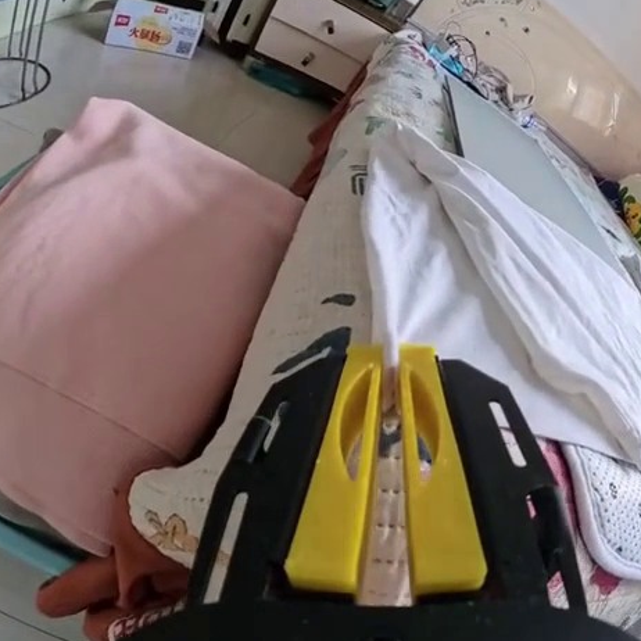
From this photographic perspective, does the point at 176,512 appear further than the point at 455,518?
Yes

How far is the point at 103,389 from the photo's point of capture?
29.0 centimetres

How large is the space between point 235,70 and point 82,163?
1.751 m

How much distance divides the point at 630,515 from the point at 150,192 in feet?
1.774

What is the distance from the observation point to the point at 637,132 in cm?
199.8

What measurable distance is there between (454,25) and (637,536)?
2576 millimetres

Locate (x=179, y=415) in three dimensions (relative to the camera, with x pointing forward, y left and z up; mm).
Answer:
(308, 118, -76)

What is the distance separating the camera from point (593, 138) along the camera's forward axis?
2.111m

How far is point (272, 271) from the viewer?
418 millimetres

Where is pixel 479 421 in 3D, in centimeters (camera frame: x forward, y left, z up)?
(8.4, -3.7, -2.4)

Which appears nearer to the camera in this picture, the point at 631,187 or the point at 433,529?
the point at 433,529

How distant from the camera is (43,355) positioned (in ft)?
0.928

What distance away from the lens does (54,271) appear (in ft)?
1.029

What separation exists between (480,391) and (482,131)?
0.987 meters

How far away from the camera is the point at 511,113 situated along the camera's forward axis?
1731 millimetres

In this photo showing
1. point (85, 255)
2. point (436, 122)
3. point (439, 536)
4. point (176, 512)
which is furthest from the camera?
point (436, 122)

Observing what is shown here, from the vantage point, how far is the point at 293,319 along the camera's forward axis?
0.885 ft

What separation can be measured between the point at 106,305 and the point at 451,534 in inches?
13.39

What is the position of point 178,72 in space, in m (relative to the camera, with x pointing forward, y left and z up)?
(1.526, 0.680, 1.105)

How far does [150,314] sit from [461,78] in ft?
6.104

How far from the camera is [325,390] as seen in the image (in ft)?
0.328

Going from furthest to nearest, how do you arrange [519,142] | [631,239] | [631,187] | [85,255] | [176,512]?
[631,187], [631,239], [519,142], [85,255], [176,512]

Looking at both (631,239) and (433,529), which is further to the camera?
(631,239)
